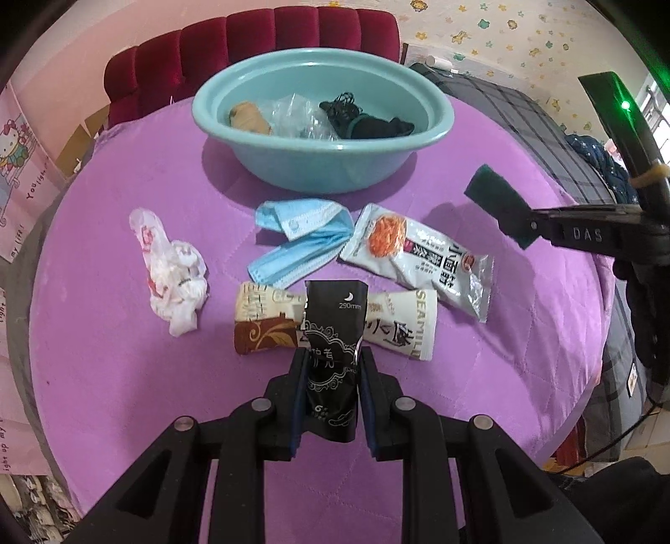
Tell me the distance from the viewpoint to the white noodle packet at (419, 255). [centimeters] 21.2cm
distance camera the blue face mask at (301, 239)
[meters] 0.210m
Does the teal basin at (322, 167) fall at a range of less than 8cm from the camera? no
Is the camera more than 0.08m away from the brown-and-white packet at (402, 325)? yes
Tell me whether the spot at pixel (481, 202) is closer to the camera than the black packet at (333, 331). no
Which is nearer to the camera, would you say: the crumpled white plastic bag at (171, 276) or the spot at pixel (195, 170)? the crumpled white plastic bag at (171, 276)
